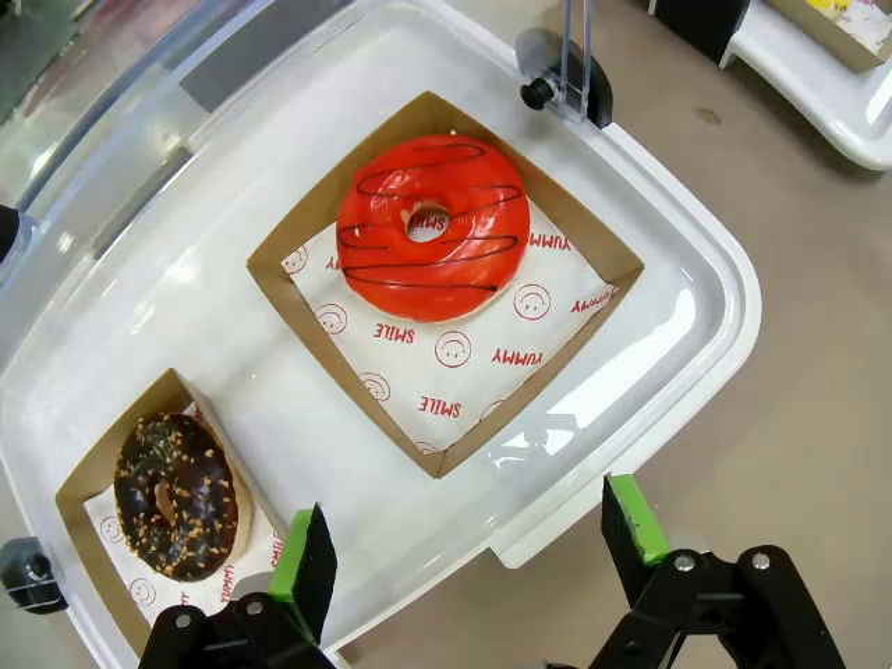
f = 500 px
the red-glazed donut est. width - 89 mm.
viewer distance to the brown cardboard tray at pixel (428, 114) - 240 mm.
the red-glazed donut camera distance - 216 mm.
